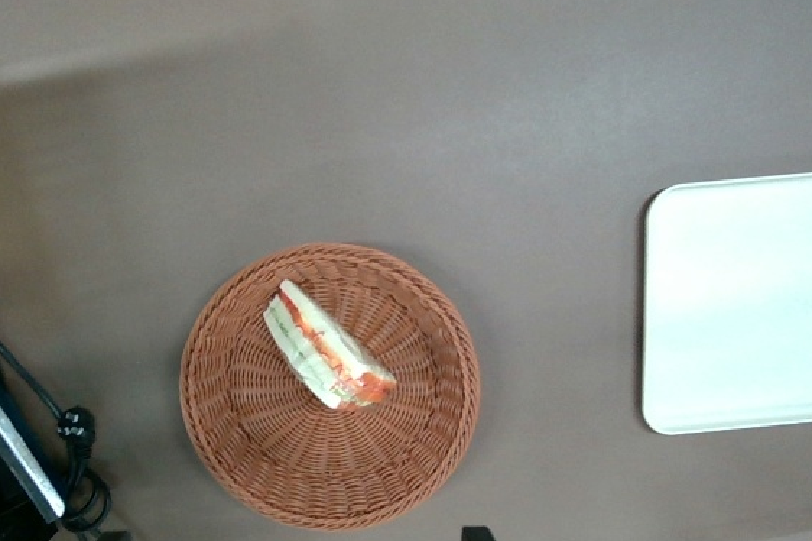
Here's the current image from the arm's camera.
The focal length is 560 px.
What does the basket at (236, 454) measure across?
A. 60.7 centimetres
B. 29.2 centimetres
B
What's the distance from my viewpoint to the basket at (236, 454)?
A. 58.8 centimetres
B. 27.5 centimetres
A
